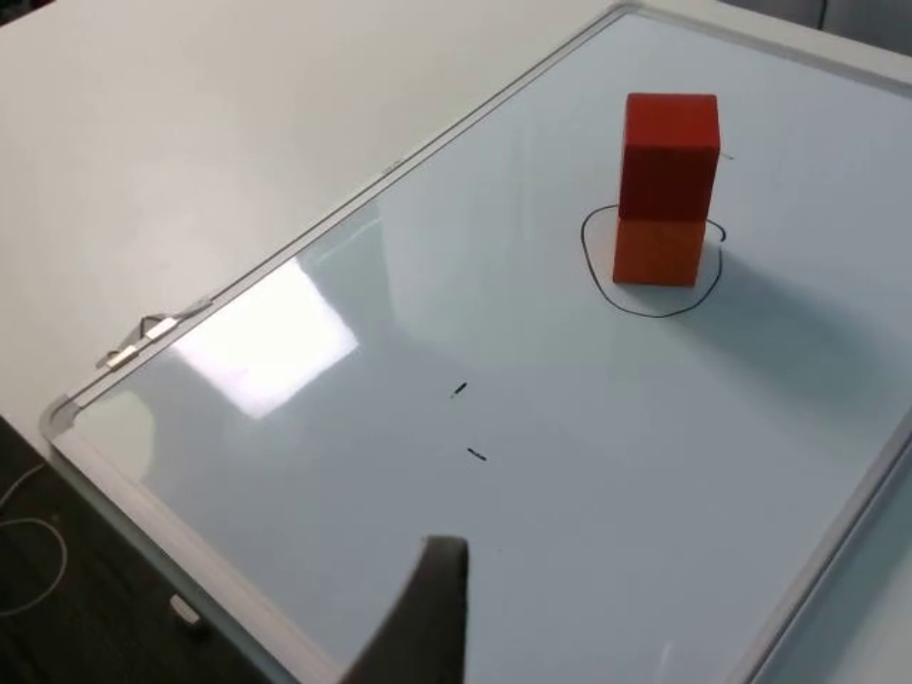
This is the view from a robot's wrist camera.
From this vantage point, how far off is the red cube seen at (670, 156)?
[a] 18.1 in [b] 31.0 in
[a] 18.1 in
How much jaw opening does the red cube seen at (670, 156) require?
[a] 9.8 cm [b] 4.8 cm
[b] 4.8 cm
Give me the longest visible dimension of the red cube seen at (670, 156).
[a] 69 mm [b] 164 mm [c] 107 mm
[a] 69 mm
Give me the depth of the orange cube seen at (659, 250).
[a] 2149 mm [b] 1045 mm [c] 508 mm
[c] 508 mm
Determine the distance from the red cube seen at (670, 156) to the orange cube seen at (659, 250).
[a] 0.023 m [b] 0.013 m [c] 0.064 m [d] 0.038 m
[c] 0.064 m
